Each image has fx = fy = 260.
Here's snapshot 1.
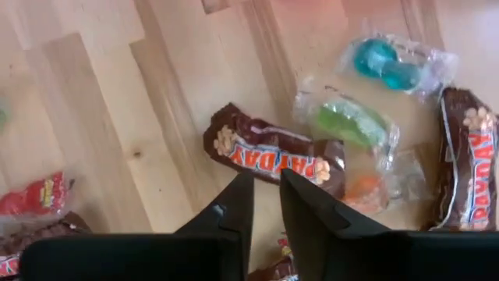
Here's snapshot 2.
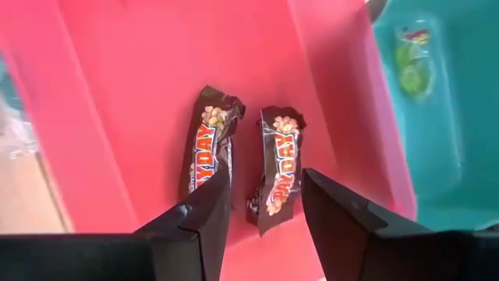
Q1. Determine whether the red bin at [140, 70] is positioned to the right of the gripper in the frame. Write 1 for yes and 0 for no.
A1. 0

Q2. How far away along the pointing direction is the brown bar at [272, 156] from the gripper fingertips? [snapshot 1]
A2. 48 mm

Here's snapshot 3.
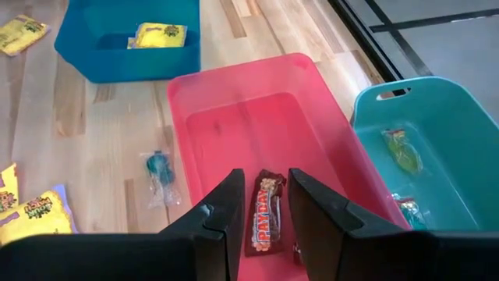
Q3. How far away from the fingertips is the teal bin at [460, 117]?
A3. 315 mm

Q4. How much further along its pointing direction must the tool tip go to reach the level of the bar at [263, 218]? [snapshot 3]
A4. 129 mm

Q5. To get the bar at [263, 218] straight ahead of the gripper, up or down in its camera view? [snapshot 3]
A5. Down

